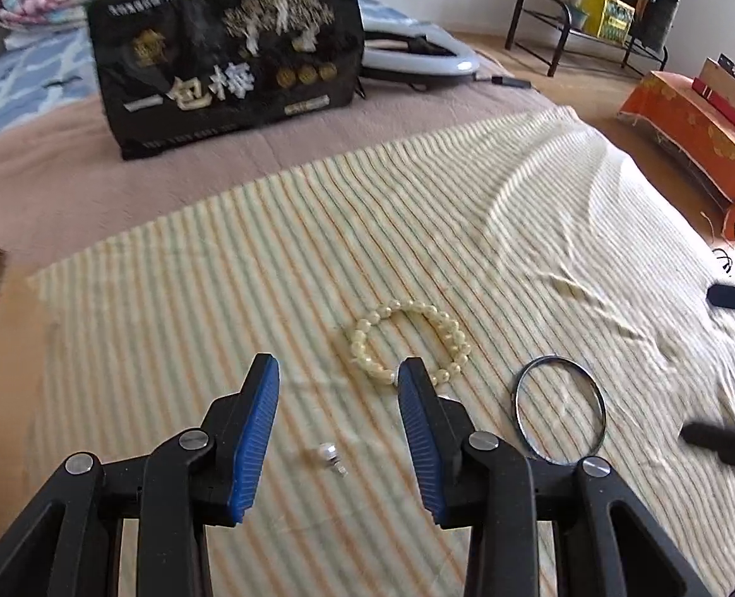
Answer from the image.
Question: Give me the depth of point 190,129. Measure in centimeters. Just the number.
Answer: 28.4

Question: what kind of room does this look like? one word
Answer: Bedroom

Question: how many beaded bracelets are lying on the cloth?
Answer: One

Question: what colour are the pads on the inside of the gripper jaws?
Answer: Blue

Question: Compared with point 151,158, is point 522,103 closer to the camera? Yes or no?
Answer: No

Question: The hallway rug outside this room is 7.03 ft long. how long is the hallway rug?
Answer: The hallway rug is 7.03 ft long.

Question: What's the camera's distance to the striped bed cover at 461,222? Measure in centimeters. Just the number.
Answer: 27.4

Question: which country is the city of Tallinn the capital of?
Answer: Tallinn is the capital of Estonia.

